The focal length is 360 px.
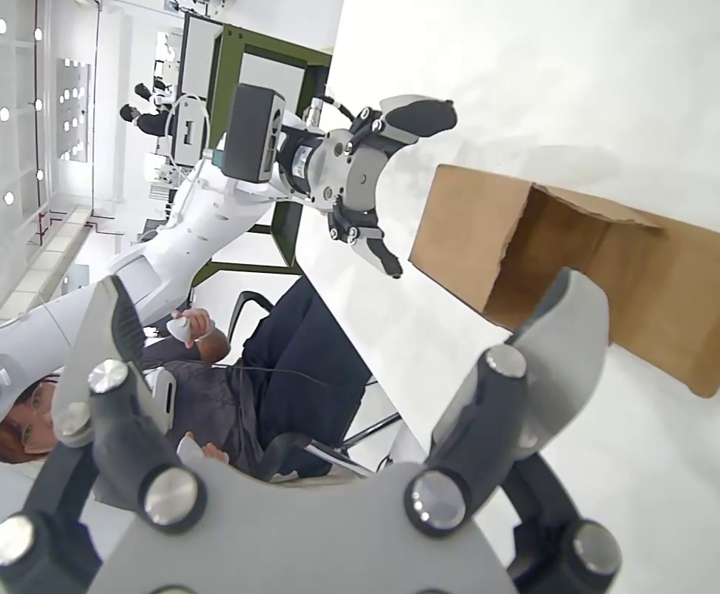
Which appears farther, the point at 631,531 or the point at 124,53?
the point at 124,53

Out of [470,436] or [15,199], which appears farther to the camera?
[15,199]

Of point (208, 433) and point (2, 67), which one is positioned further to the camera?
point (2, 67)

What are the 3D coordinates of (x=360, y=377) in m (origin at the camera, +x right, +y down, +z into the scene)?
(-0.004, 0.171, 0.789)

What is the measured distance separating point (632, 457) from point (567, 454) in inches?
1.76

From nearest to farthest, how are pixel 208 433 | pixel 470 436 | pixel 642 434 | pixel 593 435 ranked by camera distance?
pixel 470 436, pixel 642 434, pixel 593 435, pixel 208 433

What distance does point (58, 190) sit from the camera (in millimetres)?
5398

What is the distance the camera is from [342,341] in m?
0.764

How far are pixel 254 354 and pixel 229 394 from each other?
0.411 feet

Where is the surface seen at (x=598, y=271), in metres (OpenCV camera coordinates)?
(0.157, -0.017, 0.241)

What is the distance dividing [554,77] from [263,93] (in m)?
0.222

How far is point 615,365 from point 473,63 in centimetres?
28.5

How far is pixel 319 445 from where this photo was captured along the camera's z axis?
0.847 m

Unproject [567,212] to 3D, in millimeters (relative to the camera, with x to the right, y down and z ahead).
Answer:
(148, -60, 256)

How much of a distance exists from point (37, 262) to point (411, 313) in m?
7.259

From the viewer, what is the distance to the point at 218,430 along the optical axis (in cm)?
83.6

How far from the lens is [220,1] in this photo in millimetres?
4451

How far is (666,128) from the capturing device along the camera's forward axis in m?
0.203

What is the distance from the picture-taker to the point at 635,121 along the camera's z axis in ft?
0.711

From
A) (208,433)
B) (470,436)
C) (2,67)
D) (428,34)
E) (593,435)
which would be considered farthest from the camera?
(2,67)

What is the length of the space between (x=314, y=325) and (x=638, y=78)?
0.676 meters

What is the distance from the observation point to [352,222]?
30.0 cm

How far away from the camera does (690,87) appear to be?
7.44 inches
